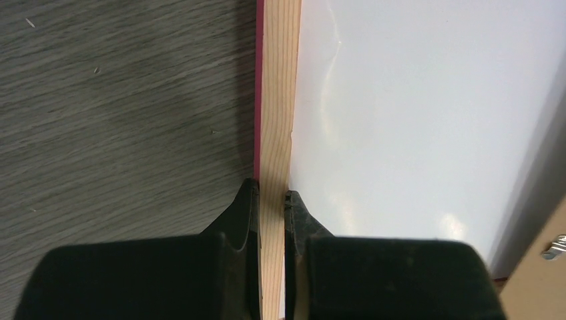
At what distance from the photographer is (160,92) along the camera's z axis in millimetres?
126

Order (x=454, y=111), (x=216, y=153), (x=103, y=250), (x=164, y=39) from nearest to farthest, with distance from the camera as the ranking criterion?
(x=103, y=250), (x=164, y=39), (x=216, y=153), (x=454, y=111)

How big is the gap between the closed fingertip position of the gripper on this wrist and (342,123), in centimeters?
5.2

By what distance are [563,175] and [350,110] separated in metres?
0.18

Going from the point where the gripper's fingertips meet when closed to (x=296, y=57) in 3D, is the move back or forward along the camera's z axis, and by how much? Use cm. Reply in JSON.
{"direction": "back", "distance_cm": 2.1}

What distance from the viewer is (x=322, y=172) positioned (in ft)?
0.54

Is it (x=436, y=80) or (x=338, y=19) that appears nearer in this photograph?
(x=338, y=19)

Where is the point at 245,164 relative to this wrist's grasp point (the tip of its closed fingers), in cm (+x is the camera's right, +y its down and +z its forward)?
(-1.6, -1.6, 0.2)

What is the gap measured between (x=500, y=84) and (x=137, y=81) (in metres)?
0.20

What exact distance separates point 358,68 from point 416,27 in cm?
3.4

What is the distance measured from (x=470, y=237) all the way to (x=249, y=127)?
193mm

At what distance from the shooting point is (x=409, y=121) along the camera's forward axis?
16.5cm

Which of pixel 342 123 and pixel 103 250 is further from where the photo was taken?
pixel 342 123

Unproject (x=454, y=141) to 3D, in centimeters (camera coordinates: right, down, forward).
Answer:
(10.7, -1.2, 17.8)

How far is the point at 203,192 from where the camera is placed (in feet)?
0.50

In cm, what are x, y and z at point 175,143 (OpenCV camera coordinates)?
(-5.2, -0.8, 13.8)

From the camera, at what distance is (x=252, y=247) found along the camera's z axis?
3.10 inches

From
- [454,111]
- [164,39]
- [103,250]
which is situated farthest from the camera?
[454,111]

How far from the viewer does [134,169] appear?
0.458 ft

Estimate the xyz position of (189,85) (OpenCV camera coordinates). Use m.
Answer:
(-0.041, -0.033, 0.128)

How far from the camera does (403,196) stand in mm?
190

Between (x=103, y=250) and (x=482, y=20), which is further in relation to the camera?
(x=482, y=20)

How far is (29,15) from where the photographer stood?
0.344 ft

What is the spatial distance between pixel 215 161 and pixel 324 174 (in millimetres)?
61

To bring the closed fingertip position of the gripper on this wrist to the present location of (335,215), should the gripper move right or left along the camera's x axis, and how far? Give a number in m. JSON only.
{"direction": "right", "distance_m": 0.036}

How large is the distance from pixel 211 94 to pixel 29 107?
0.243 ft

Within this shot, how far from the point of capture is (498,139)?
0.18 metres
